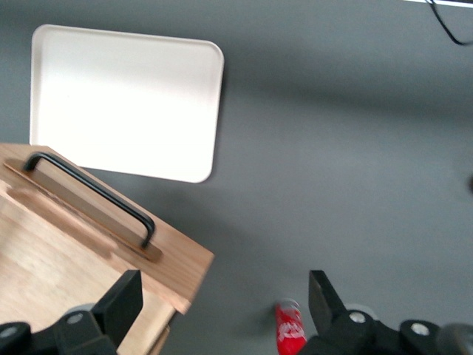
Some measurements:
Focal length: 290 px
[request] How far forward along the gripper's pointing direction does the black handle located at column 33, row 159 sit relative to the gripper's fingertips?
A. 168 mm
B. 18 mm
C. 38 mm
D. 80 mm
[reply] A
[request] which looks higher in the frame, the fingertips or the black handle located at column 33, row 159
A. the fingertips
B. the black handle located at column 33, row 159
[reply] B
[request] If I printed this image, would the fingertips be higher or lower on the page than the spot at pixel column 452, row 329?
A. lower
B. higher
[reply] B
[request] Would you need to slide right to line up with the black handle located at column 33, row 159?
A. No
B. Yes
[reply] A
